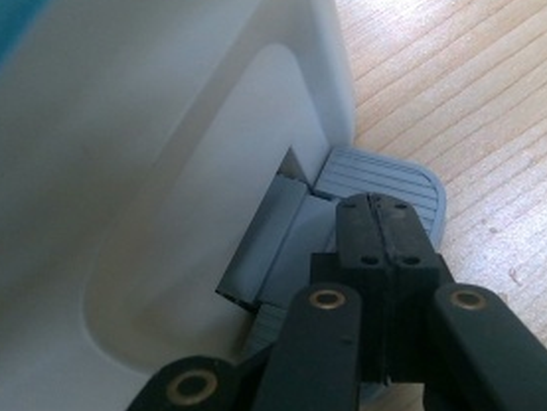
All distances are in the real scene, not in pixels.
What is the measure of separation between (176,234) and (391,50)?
121 mm

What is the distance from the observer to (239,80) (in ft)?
0.267

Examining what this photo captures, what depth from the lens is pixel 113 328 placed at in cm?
6.8

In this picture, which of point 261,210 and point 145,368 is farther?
point 261,210

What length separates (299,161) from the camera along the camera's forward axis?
11.5 cm

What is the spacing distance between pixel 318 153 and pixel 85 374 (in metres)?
0.083

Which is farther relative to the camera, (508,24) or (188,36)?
(508,24)

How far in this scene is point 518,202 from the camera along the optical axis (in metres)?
0.117

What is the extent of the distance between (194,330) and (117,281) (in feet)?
0.091

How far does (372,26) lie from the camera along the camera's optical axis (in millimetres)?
168

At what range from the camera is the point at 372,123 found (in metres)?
0.147

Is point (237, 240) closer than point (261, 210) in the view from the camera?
Yes

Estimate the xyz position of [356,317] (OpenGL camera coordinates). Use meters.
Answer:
(0.013, -0.017, -0.064)

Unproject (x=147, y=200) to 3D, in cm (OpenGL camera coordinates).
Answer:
(-1.9, 0.1, -6.7)

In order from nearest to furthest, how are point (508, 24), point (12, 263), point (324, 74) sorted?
point (12, 263), point (324, 74), point (508, 24)

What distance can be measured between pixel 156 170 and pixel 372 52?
123 mm

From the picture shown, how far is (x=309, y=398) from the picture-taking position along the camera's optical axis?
50 mm

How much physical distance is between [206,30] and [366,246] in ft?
0.151

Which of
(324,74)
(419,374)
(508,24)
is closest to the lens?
(419,374)

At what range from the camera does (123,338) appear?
6.9 cm

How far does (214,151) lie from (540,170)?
98 millimetres

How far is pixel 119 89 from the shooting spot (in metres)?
0.056

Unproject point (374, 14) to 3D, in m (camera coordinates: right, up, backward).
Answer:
(0.041, 0.078, -0.171)
